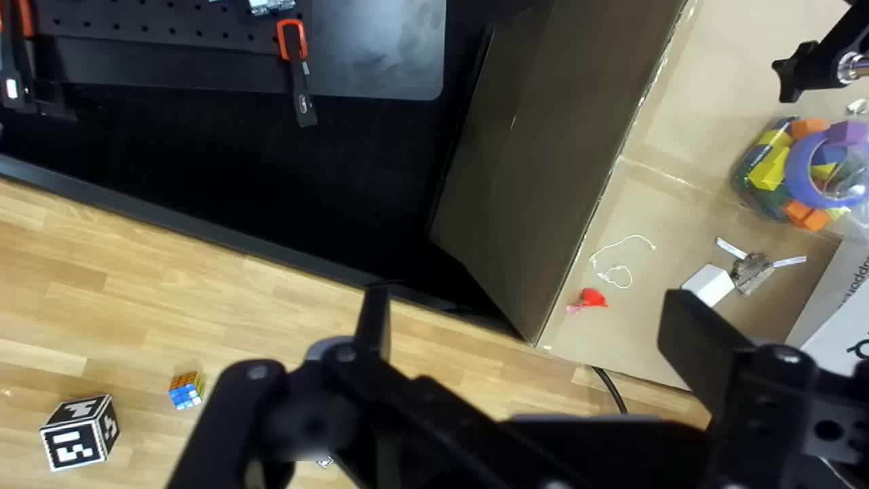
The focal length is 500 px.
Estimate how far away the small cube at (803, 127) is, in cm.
65.3
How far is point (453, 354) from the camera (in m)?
0.725
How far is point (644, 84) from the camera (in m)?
0.615
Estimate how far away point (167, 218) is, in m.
0.633
